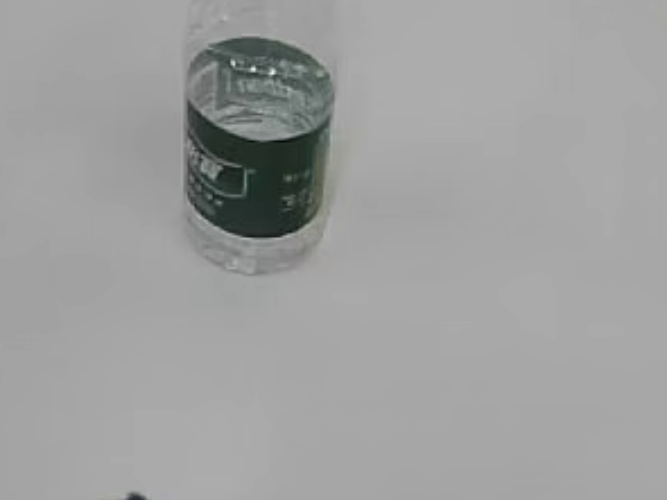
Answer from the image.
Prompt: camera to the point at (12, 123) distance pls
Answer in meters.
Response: 0.526 m

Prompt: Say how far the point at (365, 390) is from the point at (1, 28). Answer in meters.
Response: 0.274 m

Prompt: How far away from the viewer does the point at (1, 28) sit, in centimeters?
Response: 57.3 cm

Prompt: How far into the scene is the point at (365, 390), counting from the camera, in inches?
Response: 17.3 in

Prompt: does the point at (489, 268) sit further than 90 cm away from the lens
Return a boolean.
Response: false

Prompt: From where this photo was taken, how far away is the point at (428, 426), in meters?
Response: 0.429 m

